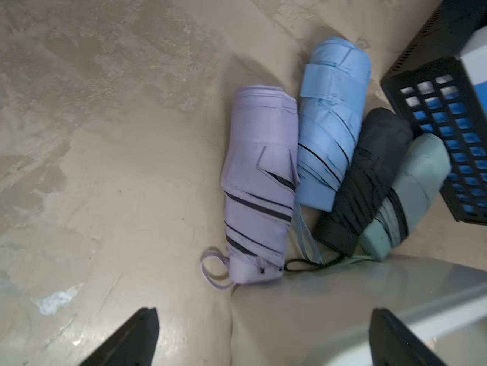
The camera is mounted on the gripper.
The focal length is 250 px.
**Question:** Operator question: how far should I jog the arm left/right and up/down to center on the blue umbrella near 334,125? (in inches) Count right and up as positive.
**Answer:** +2.5, +1.0

**Question:** In the approach direction, what's the distance between the fingertips and the blue umbrella near 334,125? (in inches)
**Answer:** 6.6

